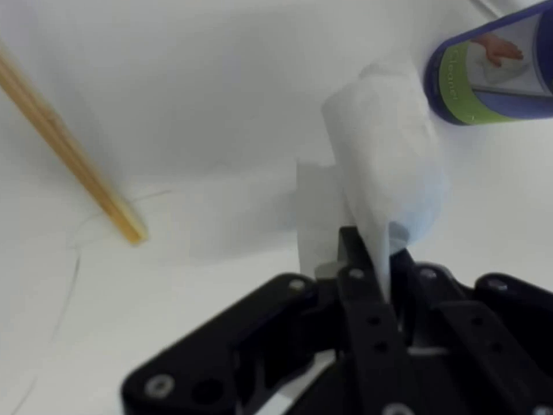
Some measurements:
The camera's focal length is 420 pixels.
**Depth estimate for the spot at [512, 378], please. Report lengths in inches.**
3.0 inches

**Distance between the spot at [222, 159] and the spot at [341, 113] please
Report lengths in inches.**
3.3 inches

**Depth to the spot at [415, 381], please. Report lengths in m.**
0.076 meters

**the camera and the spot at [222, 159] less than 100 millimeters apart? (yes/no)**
No

